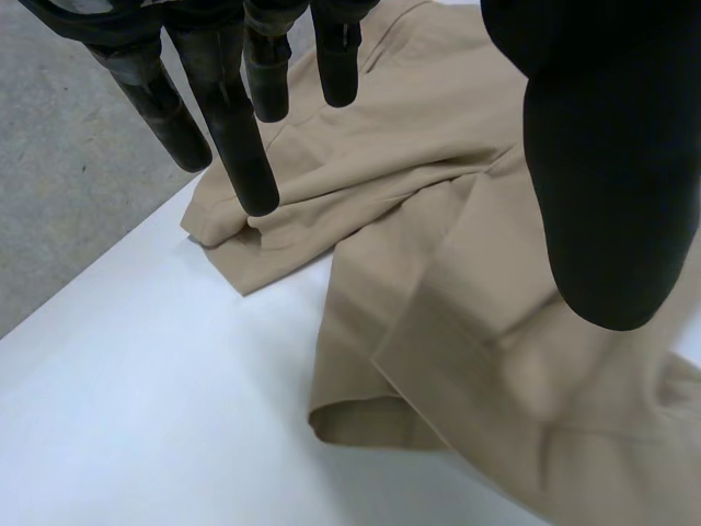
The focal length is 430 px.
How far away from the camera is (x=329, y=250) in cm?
35.4

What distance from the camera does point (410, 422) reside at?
0.716 ft

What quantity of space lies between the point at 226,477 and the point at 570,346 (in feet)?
0.652

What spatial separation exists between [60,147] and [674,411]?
676mm

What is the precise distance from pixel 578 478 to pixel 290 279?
0.786 ft

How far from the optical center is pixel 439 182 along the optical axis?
1.130ft

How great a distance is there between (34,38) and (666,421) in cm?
69.6

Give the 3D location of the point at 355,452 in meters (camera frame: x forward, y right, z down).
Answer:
(0.219, 0.002, 0.095)

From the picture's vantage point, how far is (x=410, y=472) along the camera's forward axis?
7.87 inches

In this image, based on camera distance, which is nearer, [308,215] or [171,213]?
[308,215]

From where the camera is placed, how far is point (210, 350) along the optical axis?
331mm

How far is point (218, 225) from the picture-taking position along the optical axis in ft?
1.386

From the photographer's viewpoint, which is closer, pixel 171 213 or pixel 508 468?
pixel 508 468

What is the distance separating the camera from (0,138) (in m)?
0.523

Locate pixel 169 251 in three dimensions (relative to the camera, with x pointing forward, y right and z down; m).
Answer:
(0.503, -0.214, -0.018)

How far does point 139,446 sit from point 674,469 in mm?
300

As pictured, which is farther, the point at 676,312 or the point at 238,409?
the point at 238,409

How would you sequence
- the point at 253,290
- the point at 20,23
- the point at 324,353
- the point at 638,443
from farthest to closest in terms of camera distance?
the point at 20,23 → the point at 253,290 → the point at 324,353 → the point at 638,443

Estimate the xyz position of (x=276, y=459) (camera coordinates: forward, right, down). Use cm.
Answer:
(23.7, -4.2, 10.7)

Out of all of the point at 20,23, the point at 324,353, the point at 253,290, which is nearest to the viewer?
the point at 324,353

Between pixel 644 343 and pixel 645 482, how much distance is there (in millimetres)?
62

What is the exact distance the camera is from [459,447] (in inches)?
7.54

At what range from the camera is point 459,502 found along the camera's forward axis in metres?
0.182
